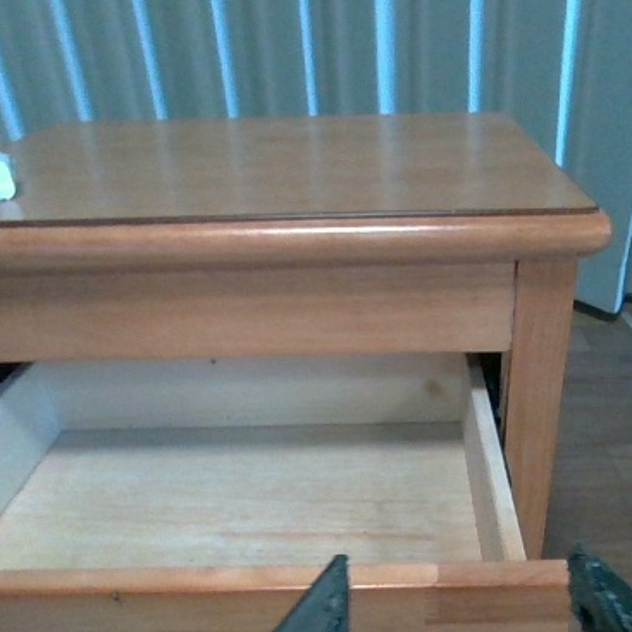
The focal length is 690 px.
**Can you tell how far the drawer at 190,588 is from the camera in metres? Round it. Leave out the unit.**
0.28

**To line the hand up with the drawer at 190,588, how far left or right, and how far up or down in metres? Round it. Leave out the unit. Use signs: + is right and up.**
[-0.09, -0.13]

